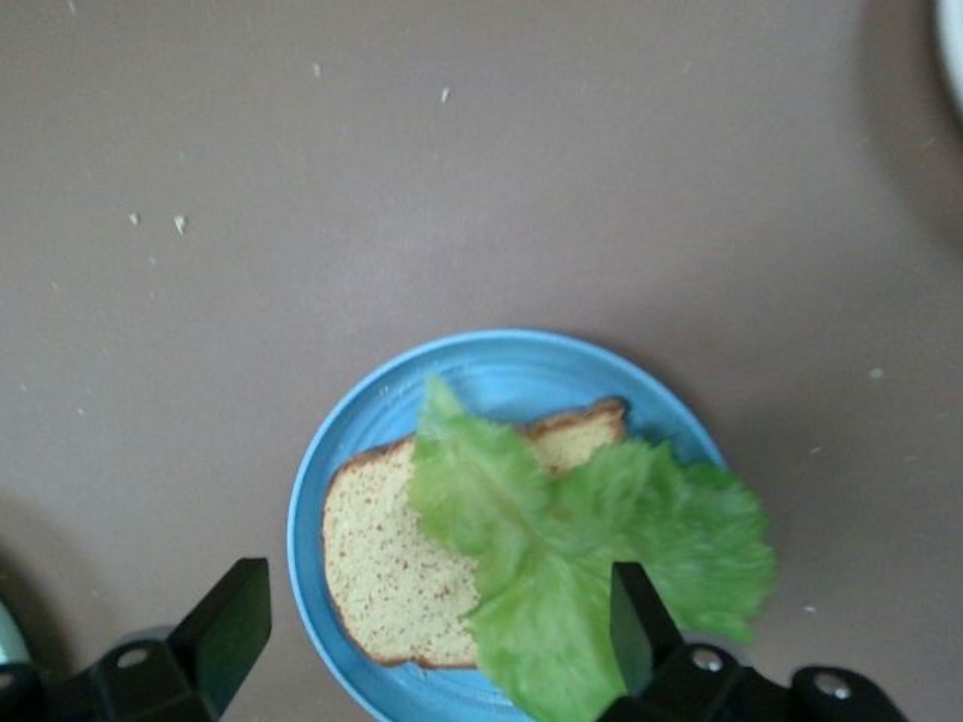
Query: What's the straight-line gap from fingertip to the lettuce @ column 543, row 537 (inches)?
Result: 3 in.
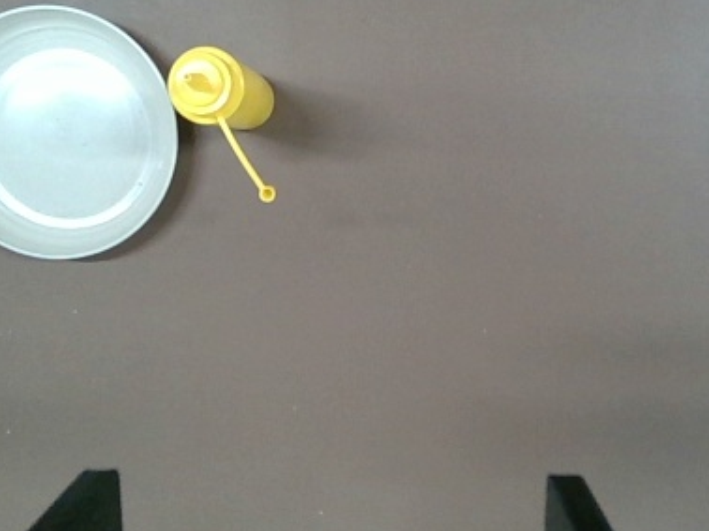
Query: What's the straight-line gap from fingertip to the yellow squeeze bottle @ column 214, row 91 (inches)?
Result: 13 in.
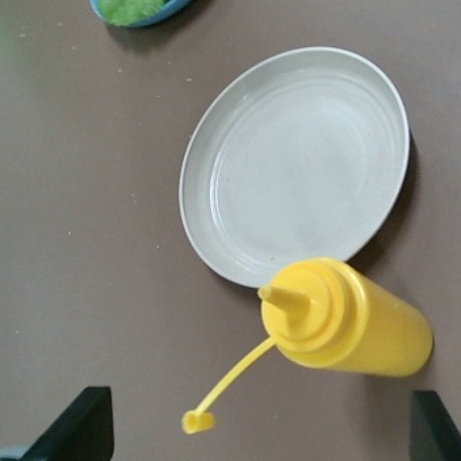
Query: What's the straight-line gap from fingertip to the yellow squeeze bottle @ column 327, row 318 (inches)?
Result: 2 in.
